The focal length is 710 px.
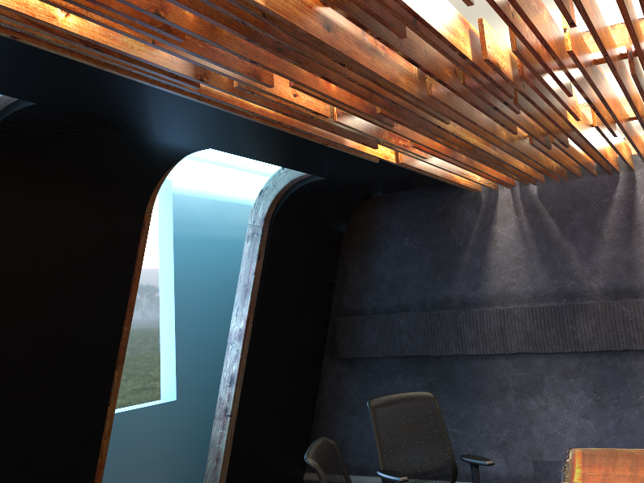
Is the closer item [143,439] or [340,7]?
[340,7]

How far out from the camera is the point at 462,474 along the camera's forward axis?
753 cm

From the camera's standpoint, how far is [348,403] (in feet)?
26.8

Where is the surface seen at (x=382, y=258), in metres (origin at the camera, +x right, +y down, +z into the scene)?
(0.68, 0.19, 8.05)

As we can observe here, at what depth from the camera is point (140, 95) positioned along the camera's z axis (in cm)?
376

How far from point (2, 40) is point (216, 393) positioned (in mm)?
5605

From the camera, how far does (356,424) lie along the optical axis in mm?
8116

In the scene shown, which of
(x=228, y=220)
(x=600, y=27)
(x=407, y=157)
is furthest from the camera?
(x=228, y=220)

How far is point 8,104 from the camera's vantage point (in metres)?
3.89

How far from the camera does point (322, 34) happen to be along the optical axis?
2.83m

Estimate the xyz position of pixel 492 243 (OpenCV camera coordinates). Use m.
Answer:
(1.76, 0.01, 7.46)

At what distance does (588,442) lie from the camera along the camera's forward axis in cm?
696

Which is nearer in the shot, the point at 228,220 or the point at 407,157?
the point at 407,157

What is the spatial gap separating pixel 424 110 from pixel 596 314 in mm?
3794

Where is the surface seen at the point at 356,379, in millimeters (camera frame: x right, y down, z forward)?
(382, 1501, 8135)

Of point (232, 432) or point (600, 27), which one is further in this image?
point (232, 432)

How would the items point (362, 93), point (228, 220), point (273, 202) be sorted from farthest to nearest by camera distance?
point (228, 220), point (273, 202), point (362, 93)

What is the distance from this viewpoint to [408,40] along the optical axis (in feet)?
10.2

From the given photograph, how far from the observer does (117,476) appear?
21.7 feet

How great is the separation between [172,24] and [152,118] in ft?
5.77

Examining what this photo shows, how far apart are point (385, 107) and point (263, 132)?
3.76 feet

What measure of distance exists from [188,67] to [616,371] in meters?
5.36

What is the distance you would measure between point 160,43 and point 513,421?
576cm
